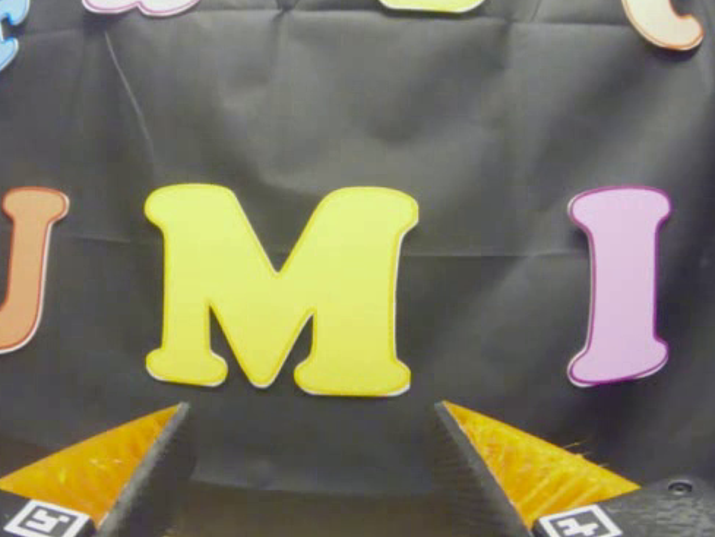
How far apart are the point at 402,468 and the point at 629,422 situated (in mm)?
333

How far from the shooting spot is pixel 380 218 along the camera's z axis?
58.0cm

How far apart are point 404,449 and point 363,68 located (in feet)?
1.850

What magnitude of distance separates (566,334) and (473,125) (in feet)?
1.066

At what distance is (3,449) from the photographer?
1.879 feet

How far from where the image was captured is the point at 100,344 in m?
0.580

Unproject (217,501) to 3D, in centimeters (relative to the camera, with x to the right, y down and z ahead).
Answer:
(-18.3, 36.8, 57.5)

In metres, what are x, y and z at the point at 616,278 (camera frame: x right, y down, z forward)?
(0.336, 0.018, 0.561)

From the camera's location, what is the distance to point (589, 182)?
1.904ft

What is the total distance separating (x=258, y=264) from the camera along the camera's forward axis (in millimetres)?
581

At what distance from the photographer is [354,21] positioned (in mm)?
588

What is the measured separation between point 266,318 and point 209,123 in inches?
11.59

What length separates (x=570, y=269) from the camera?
1.865 ft

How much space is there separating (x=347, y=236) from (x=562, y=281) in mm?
277

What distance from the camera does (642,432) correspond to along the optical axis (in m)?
0.584

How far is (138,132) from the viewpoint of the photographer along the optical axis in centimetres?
58.2

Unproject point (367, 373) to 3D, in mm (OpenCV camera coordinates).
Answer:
(15, 146, 583)

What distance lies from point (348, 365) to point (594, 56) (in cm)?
59.8
